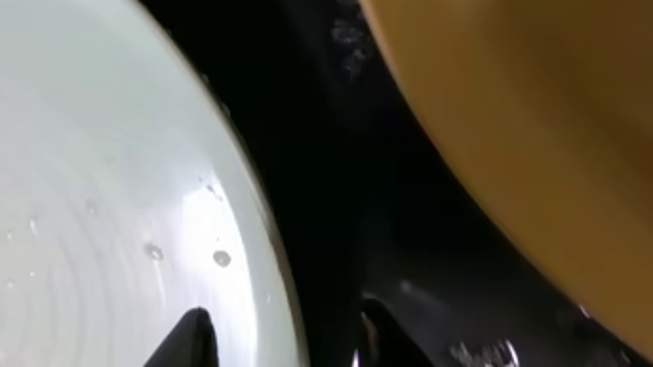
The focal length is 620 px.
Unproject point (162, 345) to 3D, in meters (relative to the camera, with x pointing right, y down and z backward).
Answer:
(-0.021, 0.021, -0.080)

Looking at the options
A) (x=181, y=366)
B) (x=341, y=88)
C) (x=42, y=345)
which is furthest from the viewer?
(x=42, y=345)

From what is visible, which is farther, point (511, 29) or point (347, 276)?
point (347, 276)

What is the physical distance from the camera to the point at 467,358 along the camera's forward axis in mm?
114

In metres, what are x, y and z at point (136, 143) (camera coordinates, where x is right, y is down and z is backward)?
(-0.036, -0.008, -0.114)

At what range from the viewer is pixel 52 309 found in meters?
0.131

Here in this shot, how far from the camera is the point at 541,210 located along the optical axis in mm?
91

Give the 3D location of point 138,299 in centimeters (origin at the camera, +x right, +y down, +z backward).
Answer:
(-3.8, 2.3, -12.4)

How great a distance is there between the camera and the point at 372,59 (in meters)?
0.102

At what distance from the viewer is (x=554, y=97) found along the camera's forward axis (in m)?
0.092

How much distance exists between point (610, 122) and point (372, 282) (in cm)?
4.7

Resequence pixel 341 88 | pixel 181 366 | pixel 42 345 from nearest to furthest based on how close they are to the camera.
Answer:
pixel 181 366 → pixel 341 88 → pixel 42 345

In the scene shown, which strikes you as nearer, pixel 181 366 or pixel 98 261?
pixel 181 366

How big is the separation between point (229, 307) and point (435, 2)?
0.068m

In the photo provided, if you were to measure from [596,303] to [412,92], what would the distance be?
0.129 ft

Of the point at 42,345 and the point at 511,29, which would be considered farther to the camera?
the point at 42,345

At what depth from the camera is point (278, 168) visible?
0.112 m

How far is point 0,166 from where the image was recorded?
124mm

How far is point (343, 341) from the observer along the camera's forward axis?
0.119m

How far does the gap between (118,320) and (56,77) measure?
5.1 cm

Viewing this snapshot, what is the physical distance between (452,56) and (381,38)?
0.038 feet

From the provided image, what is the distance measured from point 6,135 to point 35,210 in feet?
0.054

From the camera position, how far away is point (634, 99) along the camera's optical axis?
0.093 meters
